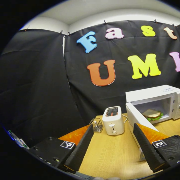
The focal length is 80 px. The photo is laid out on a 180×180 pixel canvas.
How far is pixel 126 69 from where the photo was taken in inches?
29.15

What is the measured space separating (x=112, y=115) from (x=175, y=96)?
43.1 cm

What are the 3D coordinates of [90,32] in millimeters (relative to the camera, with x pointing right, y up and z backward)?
(-77, 837, -801)

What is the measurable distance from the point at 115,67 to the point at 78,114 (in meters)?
0.728

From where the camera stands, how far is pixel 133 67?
713 mm

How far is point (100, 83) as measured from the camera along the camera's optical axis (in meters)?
0.835

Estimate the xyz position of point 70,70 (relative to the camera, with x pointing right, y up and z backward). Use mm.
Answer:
(-245, 260, -910)

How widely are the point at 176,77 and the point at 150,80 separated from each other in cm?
37.4

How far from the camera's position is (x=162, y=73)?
0.590m

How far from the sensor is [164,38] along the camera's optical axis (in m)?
0.458

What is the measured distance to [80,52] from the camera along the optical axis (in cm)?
87.3

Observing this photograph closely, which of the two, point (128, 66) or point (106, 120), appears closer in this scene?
point (106, 120)

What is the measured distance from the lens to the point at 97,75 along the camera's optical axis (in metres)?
0.835

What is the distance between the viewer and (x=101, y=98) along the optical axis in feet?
2.773

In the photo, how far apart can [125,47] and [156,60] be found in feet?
1.299

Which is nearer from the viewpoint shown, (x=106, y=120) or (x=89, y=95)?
(x=106, y=120)

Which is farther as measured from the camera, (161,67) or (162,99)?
(161,67)
